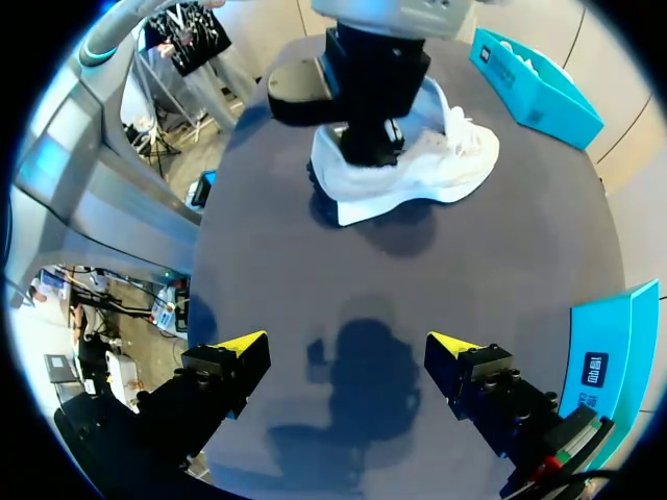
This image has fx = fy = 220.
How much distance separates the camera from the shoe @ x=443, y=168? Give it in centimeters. 22.5
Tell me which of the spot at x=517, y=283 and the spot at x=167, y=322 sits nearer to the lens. spot at x=517, y=283
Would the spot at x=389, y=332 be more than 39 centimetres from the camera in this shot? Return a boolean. false
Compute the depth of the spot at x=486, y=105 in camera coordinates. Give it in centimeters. 33.8
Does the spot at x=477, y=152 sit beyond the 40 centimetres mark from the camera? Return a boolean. false
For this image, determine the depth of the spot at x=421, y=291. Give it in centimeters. 26.0
